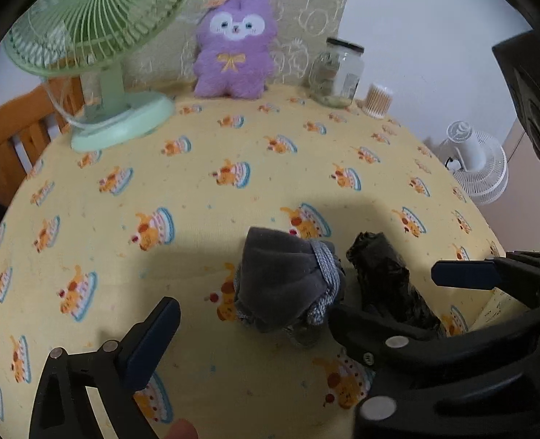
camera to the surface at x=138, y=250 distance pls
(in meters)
About 0.134 meters from the camera.
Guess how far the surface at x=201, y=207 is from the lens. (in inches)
Depth: 6.6 inches.
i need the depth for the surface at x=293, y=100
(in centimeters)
It's 36.5 centimeters away.
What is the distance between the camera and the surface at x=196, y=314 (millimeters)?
Estimated at 114 millimeters.
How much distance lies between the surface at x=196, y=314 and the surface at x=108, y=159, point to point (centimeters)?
20.4 centimeters
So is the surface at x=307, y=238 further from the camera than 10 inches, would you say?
No.
